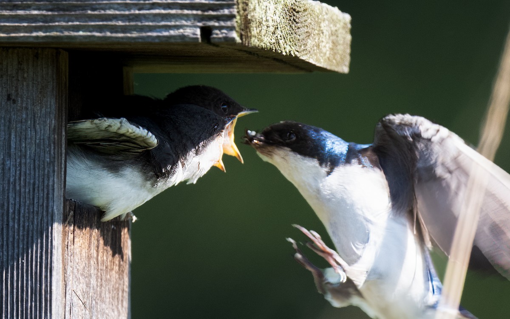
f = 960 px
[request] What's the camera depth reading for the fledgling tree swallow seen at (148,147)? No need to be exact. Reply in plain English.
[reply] The camera is 302 mm from the fledgling tree swallow seen at (148,147).
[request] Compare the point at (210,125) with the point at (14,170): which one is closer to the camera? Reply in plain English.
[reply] The point at (14,170), it seems.
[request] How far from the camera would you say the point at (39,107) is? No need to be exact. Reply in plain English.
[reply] Maybe 281 mm.
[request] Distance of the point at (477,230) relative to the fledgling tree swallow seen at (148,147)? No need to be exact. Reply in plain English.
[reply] About 116 mm apart.
